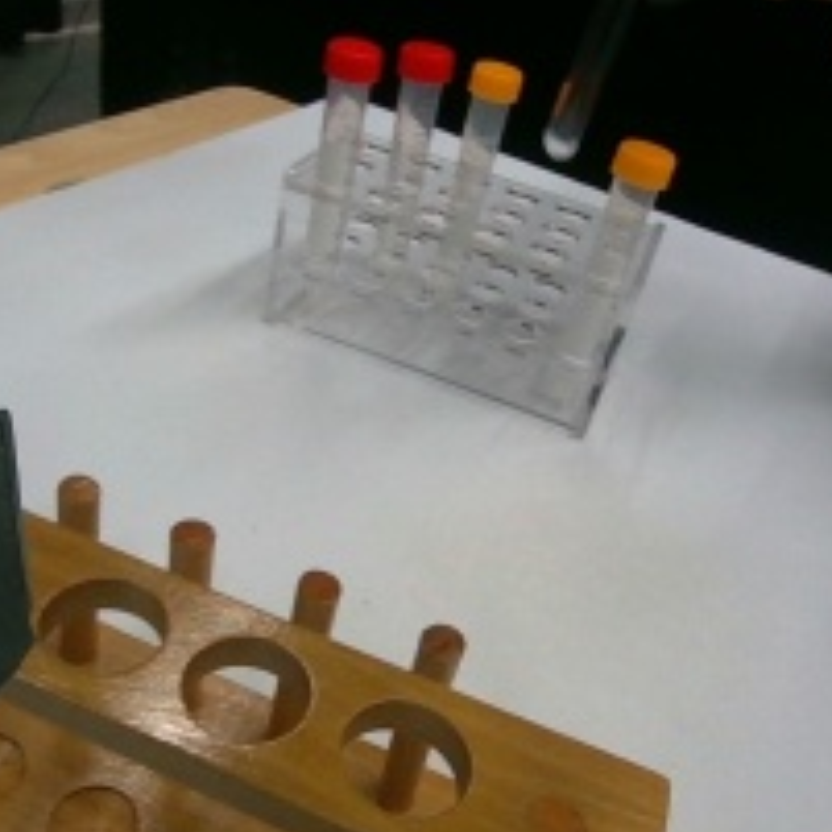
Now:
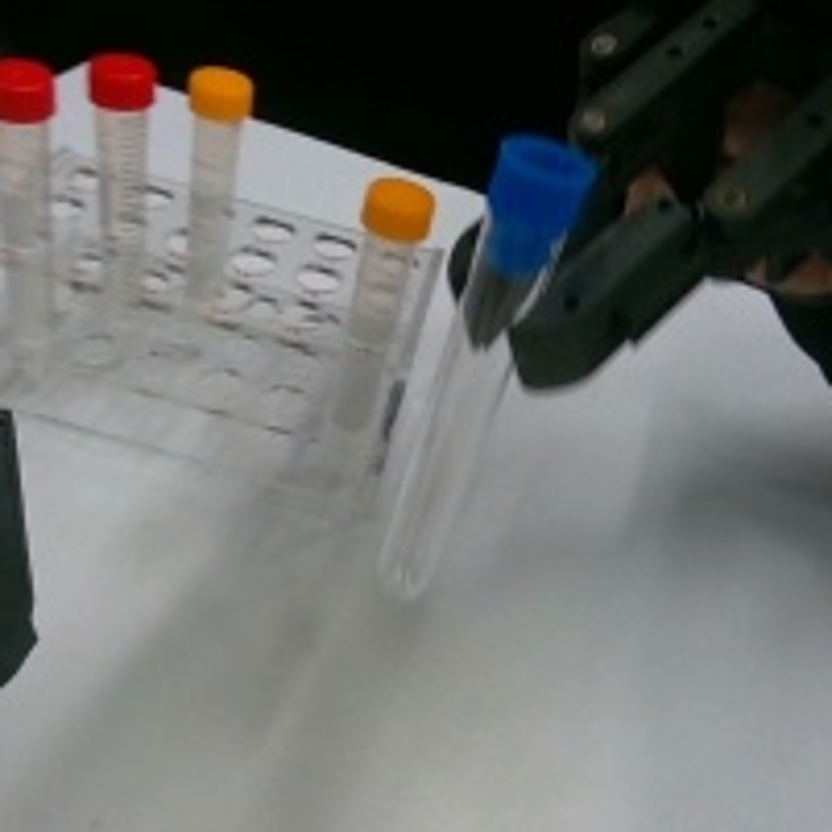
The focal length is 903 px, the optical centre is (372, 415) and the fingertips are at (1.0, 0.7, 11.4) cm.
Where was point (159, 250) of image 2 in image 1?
[428, 206]
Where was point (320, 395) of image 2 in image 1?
[554, 329]
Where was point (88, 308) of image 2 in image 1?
[368, 246]
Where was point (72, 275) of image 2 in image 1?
[361, 216]
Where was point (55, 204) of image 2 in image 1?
[357, 161]
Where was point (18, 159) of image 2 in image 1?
[342, 114]
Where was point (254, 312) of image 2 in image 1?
[506, 254]
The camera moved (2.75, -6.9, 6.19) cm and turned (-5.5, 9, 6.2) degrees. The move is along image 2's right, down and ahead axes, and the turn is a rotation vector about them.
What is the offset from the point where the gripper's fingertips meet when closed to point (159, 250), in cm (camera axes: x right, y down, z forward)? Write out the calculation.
Same point in image 1: (428, 206)
Lens distortion: small
Without the rotation = (428, 206) rotated by (5.5, -9, -6.2) degrees = (257, 114)
Shift in y = 114 - 250 = -136 px
Pixels from centre = 114 - 415 = -301 px
Depth = (focal length · move down - pixels from centre · move ahead) / shift = (903 · (-6.9) - (-301) · 6.19) / (-136) = (-6230.7 - (-1863.19)) / (-136) = -4367.51 / (-136) = 32.1 cm
Right of the camera = (x - centre x) · depth / focal length = (159 - 372) · 32.1 / 903 = -7.6 cm
Down from the camera = (y - centre y) · depth / focal length = (250 - 415) · 32.1 / 903 = -5.9 cm
Offset = (right, down, depth) - fingertips = (-7.6, -5.9, 32.1) - (1.0, 0.7, 11.4) = (-8.6, -6.6, 20.7) cm
Between the fingers? no
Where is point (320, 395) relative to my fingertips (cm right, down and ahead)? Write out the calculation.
Same point in image 1: (554, 329)
Lens distortion: small
Without the rotation = (554, 329) rotated by (5.5, -9, -6.2) degrees = (397, 231)
Shift in y = 231 - 395 = -164 px
Pixels from centre = 231 - 415 = -184 px
Depth = (focal length · move down - pixels from centre · move ahead) / shift = (903 · (-6.9) - (-184) · 6.19) / (-164) = (-6230.7 - (-1138.96)) / (-164) = -5091.74 / (-164) = 31.0 cm
Right of the camera = (x - centre x) · depth / focal length = (320 - 372) · 31.0 / 903 = -1.8 cm
Down from the camera = (y - centre y) · depth / focal length = (395 - 415) · 31.0 / 903 = -0.7 cm
Offset = (right, down, depth) - fingertips = (-1.8, -0.7, 31.0) - (1.0, 0.7, 11.4) = (-2.8, -1.4, 19.6) cm
Between the fingers? no
